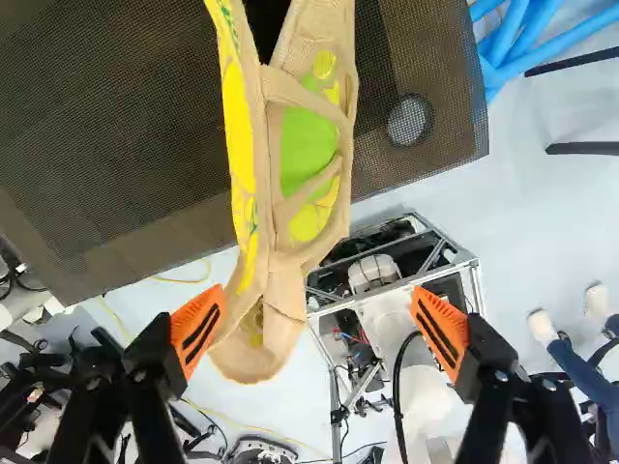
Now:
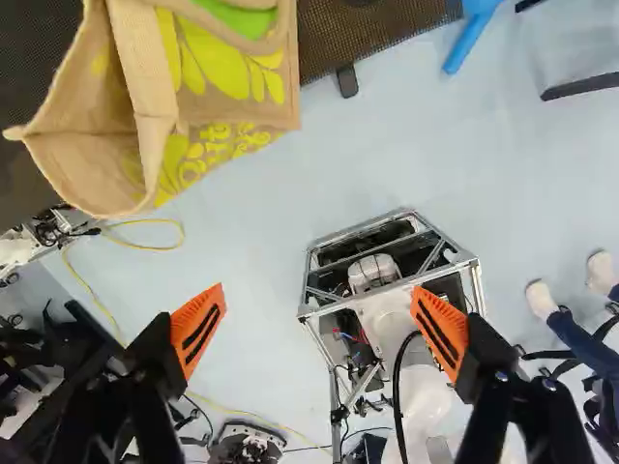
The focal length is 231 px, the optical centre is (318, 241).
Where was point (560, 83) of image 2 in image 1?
[563, 141]
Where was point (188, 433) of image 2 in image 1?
[204, 448]
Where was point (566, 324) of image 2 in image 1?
[564, 351]
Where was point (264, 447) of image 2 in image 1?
[278, 461]
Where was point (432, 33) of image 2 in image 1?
hidden
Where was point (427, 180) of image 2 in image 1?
[438, 223]
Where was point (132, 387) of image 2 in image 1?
on the gripper
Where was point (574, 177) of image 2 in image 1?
[574, 220]
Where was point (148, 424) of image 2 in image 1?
on the gripper
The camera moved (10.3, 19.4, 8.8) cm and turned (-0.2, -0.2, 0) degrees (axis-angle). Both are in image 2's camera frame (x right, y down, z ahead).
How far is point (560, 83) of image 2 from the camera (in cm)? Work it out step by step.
Match in image 1: (563, 141)
Lens distortion: too large to triangulate
Depth by eye ≈ 90.7 cm
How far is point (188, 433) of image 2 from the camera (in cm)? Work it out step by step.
Match in image 1: (204, 448)
Lens distortion: small
Without the rotation = (204, 448) rotated by (0.2, 0.2, 0) degrees = (205, 446)
Disparity in x = 205 - 188 = 17 px
Pixels from centre = 205 - 318 = -113 px
Depth = (focal length · move right - pixels from centre · move ahead) / disparity = (231 · 10.3 - (-113) · 8.8) / 17 = (2379.3 - (-994.4)) / 17 = 3373.7 / 17 = 198.5 cm
